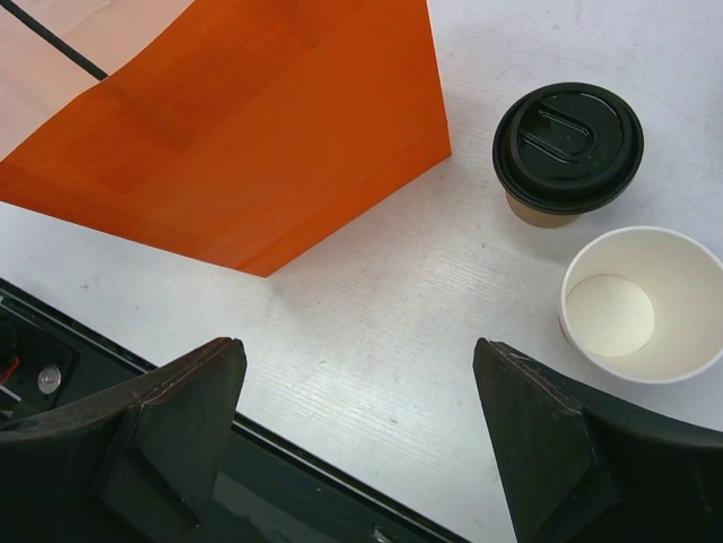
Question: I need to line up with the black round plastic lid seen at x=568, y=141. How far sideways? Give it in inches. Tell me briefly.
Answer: 5.2 inches to the right, more or less.

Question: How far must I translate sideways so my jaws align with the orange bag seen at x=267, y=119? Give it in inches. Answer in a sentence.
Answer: It comes to 1.7 inches to the left.

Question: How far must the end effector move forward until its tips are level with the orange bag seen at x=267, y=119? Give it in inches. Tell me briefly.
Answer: Around 4.8 inches to go.

